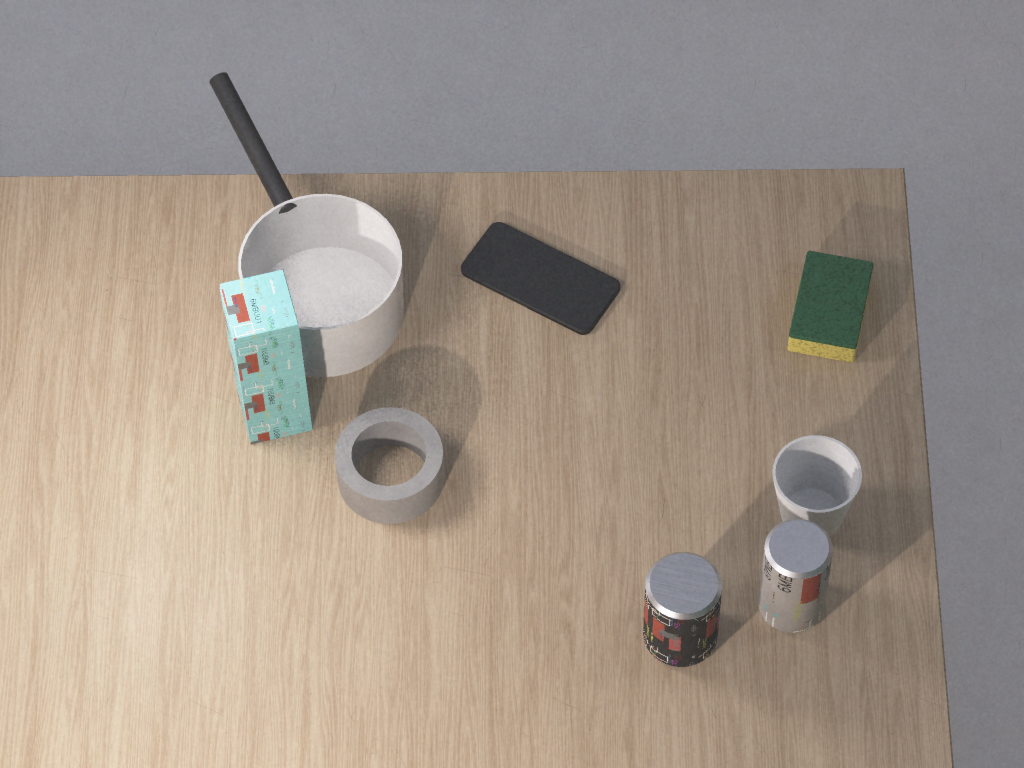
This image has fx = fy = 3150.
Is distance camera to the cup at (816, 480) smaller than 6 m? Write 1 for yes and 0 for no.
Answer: 1
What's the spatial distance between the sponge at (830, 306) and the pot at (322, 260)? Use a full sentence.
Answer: The pot at (322, 260) lies at a distance from the sponge at (830, 306) of about 0.54 m.
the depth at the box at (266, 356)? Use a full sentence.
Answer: Relative to the camera, the box at (266, 356) sits at a depth of 3.13 m.
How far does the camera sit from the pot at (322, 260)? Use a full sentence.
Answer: The depth of the pot at (322, 260) is 3.37 m.
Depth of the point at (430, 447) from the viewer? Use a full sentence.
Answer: The distance from the camera to the point at (430, 447) is 3.20 m.
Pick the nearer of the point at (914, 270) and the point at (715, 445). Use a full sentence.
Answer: Between the point at (914, 270) and the point at (715, 445), the lens is nearest to the point at (715, 445).
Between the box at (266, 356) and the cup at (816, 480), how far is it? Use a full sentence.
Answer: The distance from the cup at (816, 480) to the box at (266, 356) is 0.57 m.
